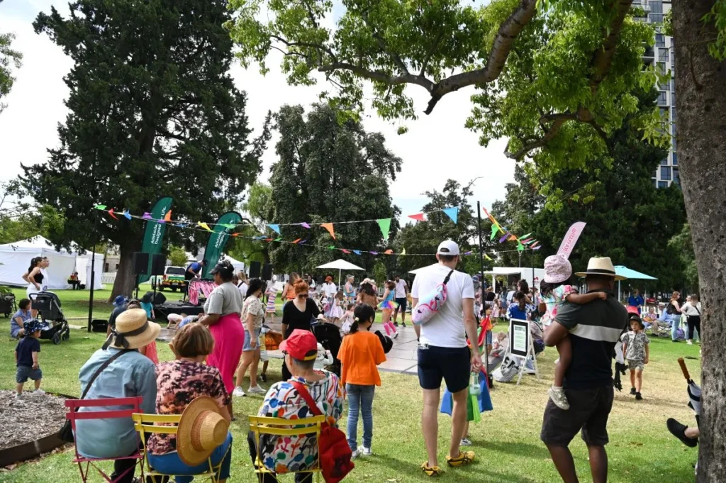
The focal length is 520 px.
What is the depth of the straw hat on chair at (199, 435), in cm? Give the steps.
Opposite edges: (200, 396), (200, 464)
Physical size ≈ 34.1 cm
Size in the image = 464 - 396 = 68 px
Depth = focal length · physical size / size in the image = 520 · 34.1 / 68 = 260.8 cm
